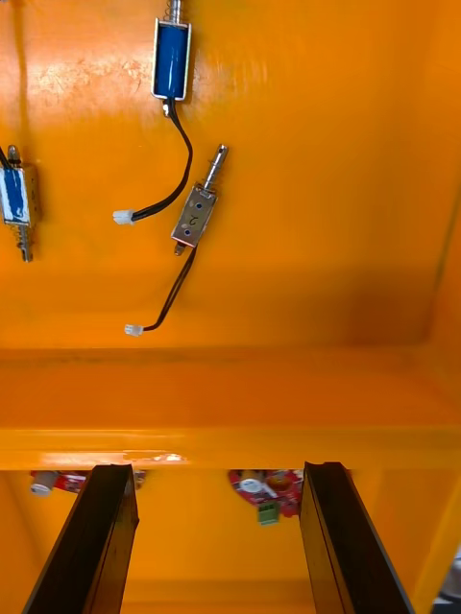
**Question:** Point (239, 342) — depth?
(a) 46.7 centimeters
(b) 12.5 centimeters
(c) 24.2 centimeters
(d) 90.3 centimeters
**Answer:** c

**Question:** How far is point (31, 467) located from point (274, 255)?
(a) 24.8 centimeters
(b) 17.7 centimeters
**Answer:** b

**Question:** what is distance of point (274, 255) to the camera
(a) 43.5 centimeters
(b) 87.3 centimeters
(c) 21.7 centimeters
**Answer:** c

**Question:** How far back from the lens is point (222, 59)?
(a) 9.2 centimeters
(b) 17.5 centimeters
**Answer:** b

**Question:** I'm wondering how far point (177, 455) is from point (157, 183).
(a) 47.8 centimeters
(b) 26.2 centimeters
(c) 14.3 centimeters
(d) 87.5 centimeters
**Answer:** c

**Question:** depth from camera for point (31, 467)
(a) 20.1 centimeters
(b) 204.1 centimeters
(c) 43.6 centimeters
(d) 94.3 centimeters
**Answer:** a

